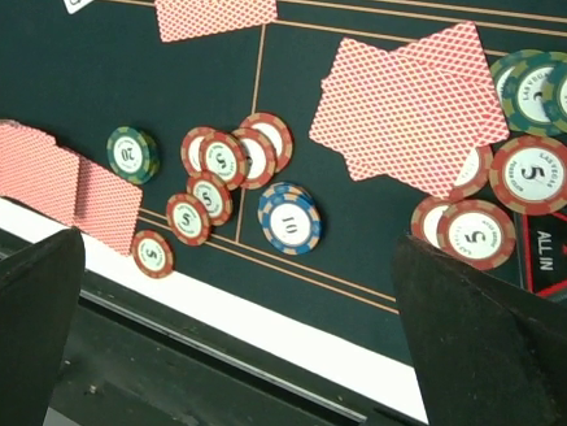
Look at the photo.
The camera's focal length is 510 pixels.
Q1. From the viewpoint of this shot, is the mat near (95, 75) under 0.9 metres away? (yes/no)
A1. Yes

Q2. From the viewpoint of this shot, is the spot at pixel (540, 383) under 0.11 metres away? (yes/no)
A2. Yes

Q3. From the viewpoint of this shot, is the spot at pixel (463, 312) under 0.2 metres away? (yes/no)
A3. Yes

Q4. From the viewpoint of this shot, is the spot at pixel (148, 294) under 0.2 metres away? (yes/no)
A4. No

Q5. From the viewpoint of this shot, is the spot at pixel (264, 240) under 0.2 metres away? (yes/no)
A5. No

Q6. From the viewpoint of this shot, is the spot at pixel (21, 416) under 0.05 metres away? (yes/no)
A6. No

